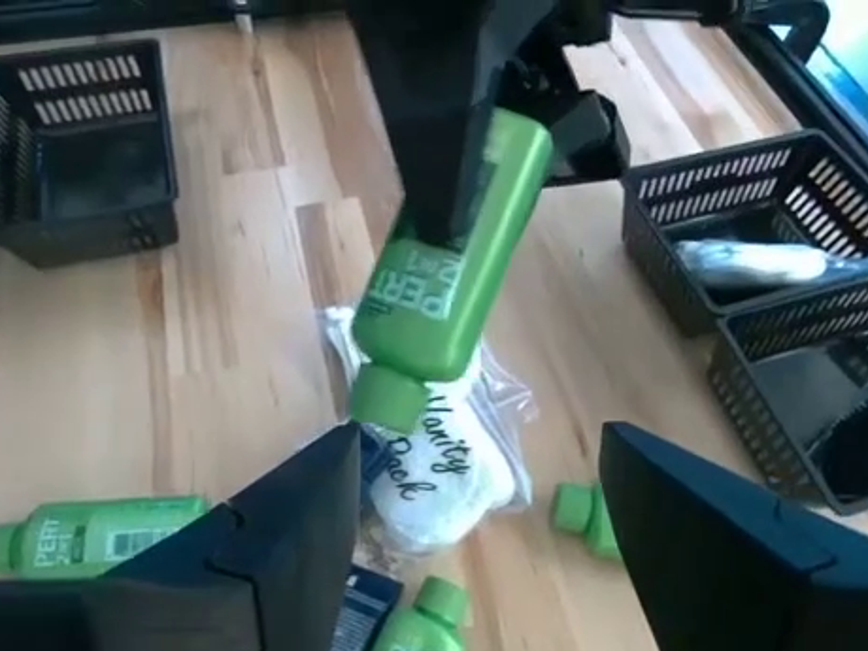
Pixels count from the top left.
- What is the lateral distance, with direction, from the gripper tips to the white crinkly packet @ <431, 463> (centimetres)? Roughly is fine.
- Should be 1cm left.
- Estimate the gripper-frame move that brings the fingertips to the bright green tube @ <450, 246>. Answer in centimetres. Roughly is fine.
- It's 1cm left, 2cm up and 7cm forward.
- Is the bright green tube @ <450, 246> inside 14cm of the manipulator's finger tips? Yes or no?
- yes
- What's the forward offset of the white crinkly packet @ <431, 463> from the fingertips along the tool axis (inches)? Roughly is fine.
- Approximately 6in.
